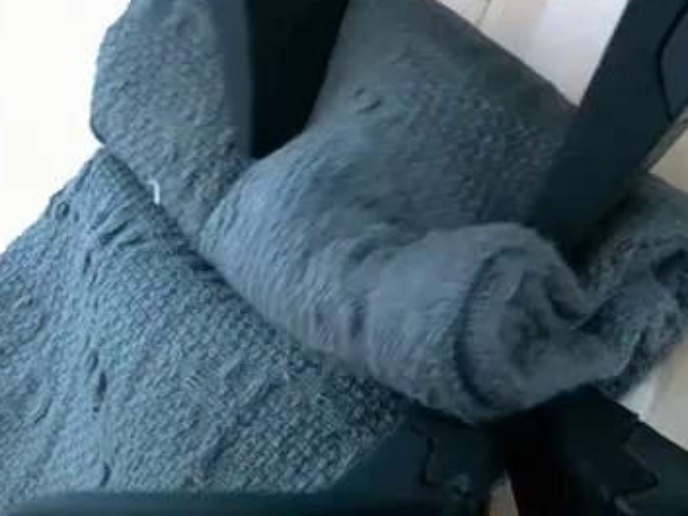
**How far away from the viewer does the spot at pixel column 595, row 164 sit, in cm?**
8.1

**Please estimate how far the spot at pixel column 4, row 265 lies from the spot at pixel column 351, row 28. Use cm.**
9.6

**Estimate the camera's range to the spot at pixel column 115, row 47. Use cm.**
14.2

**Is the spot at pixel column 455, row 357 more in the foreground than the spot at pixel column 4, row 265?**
yes

